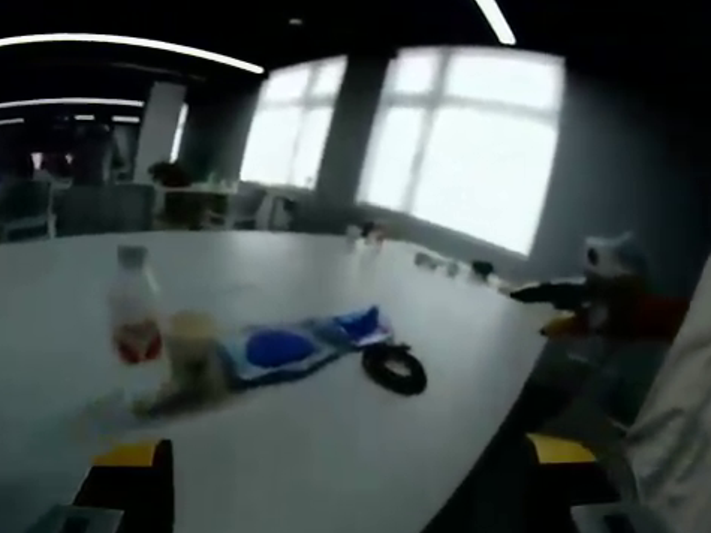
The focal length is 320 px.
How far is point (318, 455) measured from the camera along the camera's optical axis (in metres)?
0.28

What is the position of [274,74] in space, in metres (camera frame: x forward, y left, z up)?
(3.984, 1.126, 2.892)

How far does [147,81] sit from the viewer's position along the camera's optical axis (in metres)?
4.02

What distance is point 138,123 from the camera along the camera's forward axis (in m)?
4.40

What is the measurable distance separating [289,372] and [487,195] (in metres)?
2.40

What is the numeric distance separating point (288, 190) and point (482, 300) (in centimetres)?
304.3

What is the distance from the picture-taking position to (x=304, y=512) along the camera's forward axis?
209mm

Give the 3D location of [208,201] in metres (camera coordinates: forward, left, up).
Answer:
(3.349, 1.668, 0.794)

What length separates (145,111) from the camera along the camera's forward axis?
4.11 metres

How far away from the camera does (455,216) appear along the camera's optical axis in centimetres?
256.5

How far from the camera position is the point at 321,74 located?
3439mm

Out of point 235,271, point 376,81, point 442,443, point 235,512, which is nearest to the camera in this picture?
point 235,512

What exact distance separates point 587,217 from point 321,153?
2774 millimetres

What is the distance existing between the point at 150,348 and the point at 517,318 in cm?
111.8

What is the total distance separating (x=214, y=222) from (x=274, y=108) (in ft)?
7.10

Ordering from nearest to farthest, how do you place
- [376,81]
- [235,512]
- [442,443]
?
[235,512] < [442,443] < [376,81]

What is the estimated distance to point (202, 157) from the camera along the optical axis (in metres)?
5.33

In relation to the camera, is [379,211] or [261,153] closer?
[379,211]

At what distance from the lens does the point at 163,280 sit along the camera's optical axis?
1.989 feet

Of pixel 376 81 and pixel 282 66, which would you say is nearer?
pixel 376 81

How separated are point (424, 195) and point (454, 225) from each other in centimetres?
39.1

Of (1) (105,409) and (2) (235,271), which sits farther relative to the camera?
(2) (235,271)

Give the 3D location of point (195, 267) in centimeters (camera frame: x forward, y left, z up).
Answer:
(73.6, 40.4, 0.7)
